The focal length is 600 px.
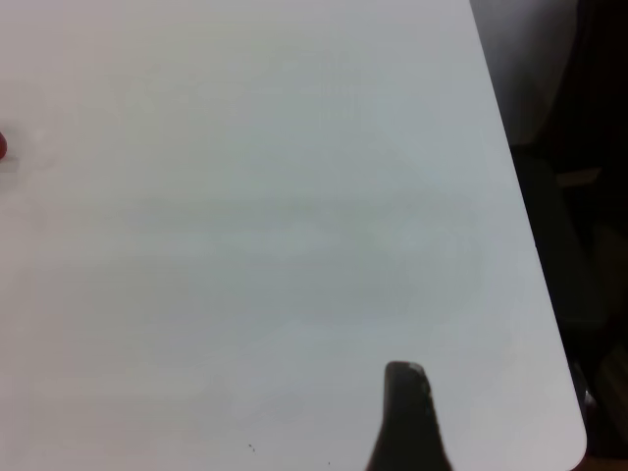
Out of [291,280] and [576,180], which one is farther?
[576,180]

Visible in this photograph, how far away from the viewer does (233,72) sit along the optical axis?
628 mm

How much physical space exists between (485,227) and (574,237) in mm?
220

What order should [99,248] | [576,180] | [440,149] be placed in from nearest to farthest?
[99,248], [440,149], [576,180]

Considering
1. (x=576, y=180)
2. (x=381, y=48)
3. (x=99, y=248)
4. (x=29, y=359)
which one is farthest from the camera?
(x=576, y=180)

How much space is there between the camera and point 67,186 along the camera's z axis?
1.810ft

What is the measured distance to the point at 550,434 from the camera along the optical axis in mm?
456

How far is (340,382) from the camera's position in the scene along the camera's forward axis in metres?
0.469

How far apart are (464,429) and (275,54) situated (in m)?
0.420

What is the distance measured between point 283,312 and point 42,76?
1.181 feet

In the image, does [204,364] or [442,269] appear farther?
[442,269]

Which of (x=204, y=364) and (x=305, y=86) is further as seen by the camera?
(x=305, y=86)

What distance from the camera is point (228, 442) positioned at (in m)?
0.445

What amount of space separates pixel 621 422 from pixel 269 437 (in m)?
0.421

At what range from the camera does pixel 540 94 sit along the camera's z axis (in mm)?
903

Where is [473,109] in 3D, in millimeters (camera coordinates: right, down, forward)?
(168, -134, 612)

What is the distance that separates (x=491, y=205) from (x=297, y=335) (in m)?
0.220

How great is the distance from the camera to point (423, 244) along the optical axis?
0.533 meters

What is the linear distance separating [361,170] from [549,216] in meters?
0.280

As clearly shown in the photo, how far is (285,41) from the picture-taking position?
65.2 centimetres

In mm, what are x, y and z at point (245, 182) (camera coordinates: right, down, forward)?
(-59, -55, 561)

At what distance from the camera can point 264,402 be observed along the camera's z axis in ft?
1.508

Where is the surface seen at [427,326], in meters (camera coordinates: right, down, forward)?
(0.098, 0.071, 0.495)
